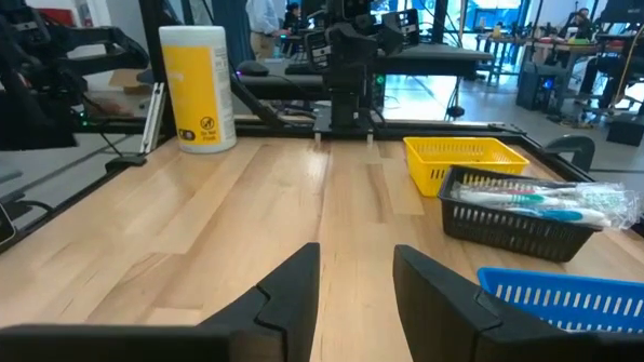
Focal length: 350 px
**Question:** What lateral and vertical jog brings the TCP onto the line toward the blue basket at pixel <581, 303>? I need it in centimeters.
**Answer:** 17.9 to the right, then 11.1 down

**Question:** Estimate the straight-line distance from the gripper tips to the black basket at pixel <550, 239>. I need it in centimeters.
**Answer:** 32.4

**Question:** How far does the hand need to go straight ahead to be even with the blue basket at pixel <581, 303>? I need it in centimeters.
**Answer:** 12.1

